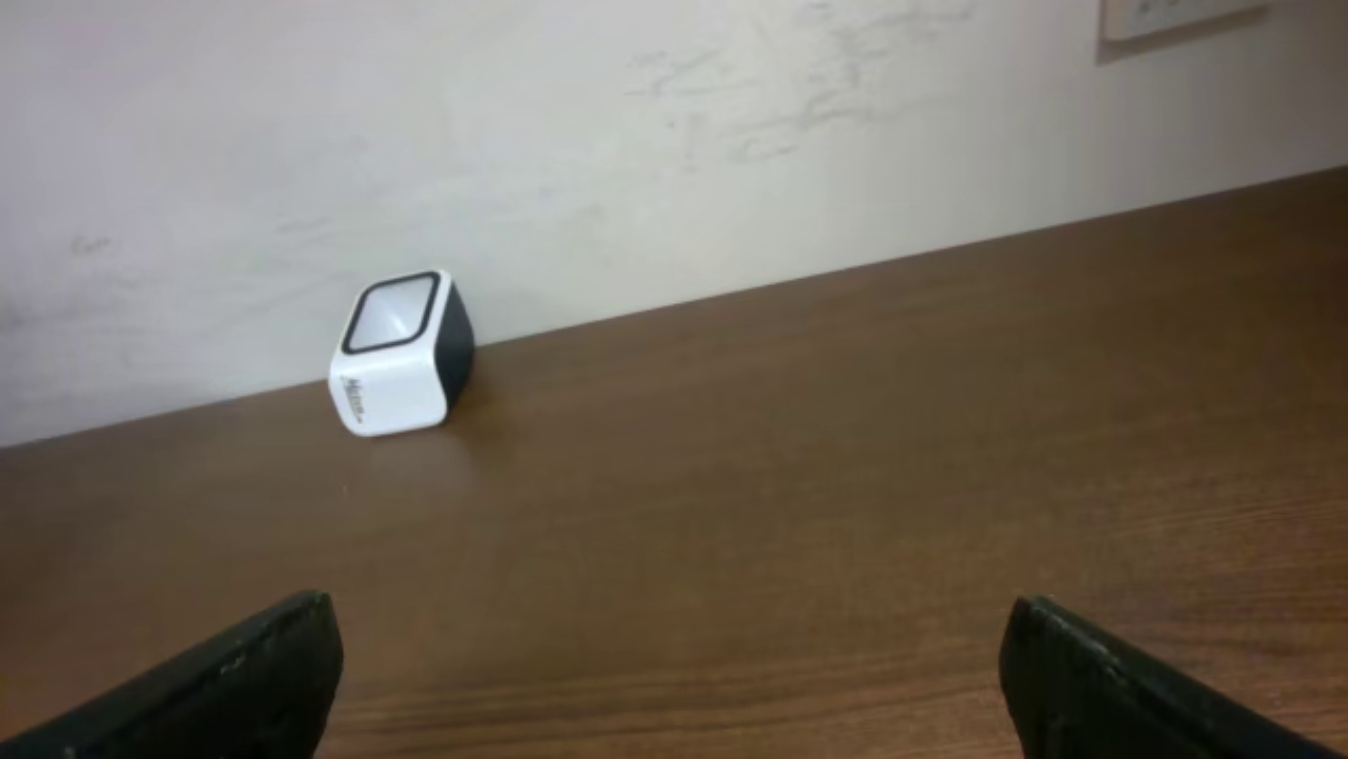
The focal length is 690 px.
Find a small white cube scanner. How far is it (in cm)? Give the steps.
Location: (401, 370)
Opposite edges: (332, 368), (472, 340)
Apparent size = sqrt((472 - 332)^2 + (368 - 340)^2) = 143 px
Real size: about 11.5 cm
Distance from the camera = focal length * real size / apparent size = 690 * 11.5 / 143 = 55.5 cm
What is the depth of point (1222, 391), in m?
0.360
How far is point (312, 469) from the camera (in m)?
0.521
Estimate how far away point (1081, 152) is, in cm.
55.8
